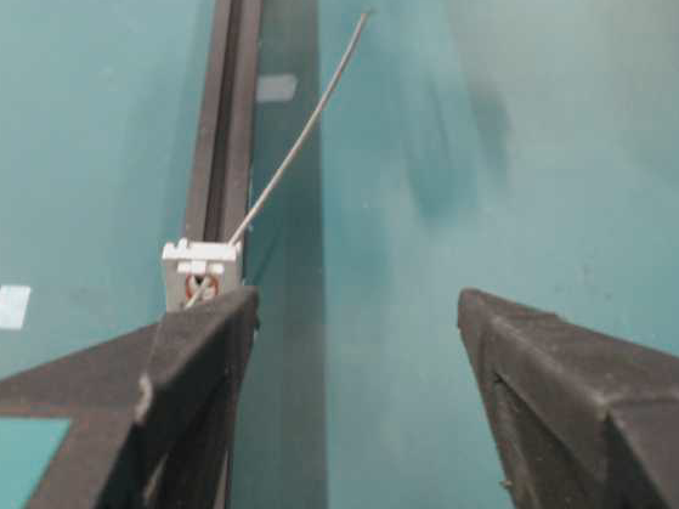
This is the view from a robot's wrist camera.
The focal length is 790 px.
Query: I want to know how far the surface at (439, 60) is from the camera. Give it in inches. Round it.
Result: 15 inches.
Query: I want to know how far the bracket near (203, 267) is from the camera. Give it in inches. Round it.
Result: 8 inches.
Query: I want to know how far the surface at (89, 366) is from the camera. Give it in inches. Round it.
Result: 4 inches.
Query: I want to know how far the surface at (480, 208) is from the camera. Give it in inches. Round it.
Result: 13 inches.
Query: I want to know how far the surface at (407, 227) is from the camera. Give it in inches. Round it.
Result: 12 inches.
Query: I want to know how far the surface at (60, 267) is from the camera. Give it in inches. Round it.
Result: 11 inches.
